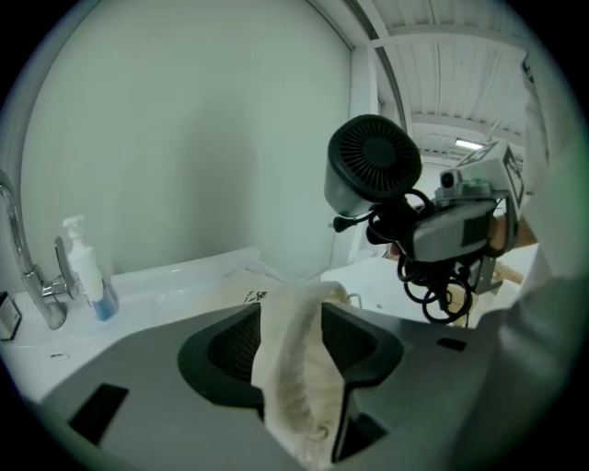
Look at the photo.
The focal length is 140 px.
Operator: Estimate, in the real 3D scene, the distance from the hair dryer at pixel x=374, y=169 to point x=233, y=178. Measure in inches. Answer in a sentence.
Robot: Point x=233, y=178 lies at a distance from the hair dryer at pixel x=374, y=169 of about 18.1 in.
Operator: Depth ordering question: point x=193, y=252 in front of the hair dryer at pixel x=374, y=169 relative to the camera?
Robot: No
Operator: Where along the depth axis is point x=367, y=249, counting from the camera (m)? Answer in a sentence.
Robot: The camera sees point x=367, y=249 at a depth of 1.746 m.
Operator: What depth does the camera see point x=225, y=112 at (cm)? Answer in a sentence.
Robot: The estimated depth of point x=225, y=112 from the camera is 33.8 cm.
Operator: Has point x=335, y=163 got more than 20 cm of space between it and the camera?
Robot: No
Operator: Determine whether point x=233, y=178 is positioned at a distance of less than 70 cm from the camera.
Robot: Yes
